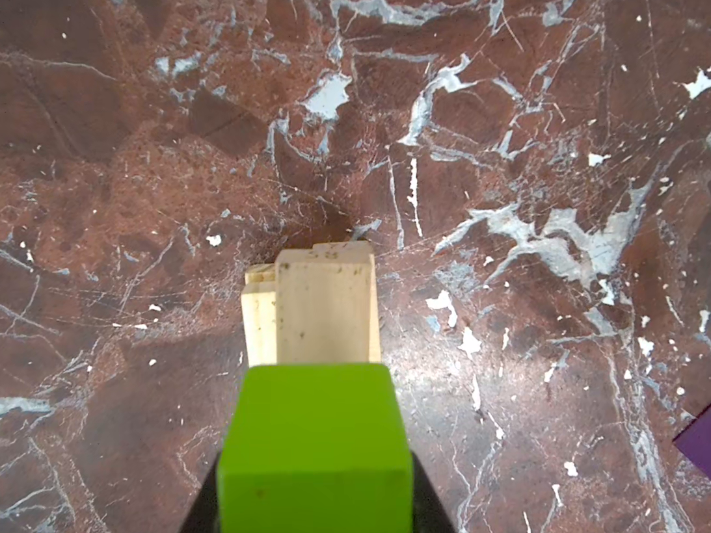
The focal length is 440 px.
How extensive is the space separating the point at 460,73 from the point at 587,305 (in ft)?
0.380

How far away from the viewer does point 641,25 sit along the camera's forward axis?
18.3cm

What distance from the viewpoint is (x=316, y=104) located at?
0.603 ft

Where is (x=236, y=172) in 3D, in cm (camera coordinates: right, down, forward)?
(-5.3, -3.9, 18.9)

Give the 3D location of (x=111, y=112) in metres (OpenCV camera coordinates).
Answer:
(-0.106, -0.063, 0.180)

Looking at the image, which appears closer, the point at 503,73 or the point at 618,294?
the point at 503,73

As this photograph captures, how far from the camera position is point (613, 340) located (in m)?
0.217

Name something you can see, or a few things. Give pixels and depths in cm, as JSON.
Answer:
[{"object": "lime-green brick", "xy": [315, 468], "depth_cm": 6.9}]

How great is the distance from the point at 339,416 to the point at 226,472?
0.021 metres

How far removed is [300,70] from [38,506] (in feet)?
0.797

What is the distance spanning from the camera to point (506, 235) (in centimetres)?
20.2

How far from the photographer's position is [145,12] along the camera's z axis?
0.560 ft

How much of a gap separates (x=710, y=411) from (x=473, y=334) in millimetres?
122

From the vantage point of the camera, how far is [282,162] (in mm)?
189

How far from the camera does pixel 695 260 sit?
21.0cm

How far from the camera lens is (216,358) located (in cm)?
21.1

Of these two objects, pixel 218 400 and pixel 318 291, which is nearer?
pixel 318 291

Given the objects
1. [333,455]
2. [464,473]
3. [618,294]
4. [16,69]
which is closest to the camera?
[333,455]
